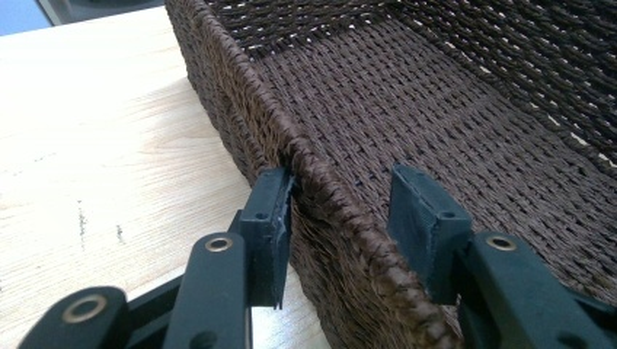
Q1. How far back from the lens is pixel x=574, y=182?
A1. About 22.3 cm.

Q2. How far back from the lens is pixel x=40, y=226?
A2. About 20.4 cm.

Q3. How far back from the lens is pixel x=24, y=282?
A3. About 18.1 cm.

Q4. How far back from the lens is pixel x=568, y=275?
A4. About 18.2 cm.

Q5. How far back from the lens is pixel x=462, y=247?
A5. About 7.3 cm.

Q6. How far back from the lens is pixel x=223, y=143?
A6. About 25.2 cm.

